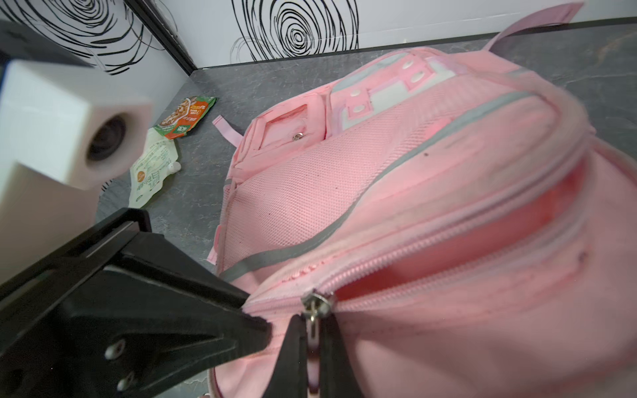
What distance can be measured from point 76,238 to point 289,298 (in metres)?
0.111

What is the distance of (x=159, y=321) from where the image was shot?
0.297ft

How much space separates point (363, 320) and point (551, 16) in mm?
475

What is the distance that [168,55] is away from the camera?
0.695 meters

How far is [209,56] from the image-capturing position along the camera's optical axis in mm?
689

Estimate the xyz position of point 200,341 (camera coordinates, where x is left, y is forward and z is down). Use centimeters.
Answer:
(5.4, 10.9, 6.6)

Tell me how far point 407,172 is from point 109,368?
14.6 centimetres

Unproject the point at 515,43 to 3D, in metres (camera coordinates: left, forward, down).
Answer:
(-0.290, 0.316, -0.205)

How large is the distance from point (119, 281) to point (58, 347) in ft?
0.082

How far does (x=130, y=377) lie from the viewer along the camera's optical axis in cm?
10.1

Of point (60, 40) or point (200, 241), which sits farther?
point (60, 40)

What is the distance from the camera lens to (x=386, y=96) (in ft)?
0.665

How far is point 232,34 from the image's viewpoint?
0.591m

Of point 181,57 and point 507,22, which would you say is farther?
point 181,57

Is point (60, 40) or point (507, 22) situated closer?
point (507, 22)

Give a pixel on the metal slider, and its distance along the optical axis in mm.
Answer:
[315,301], 86 mm

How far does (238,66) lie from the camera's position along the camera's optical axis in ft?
1.976

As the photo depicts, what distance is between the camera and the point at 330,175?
0.487 ft
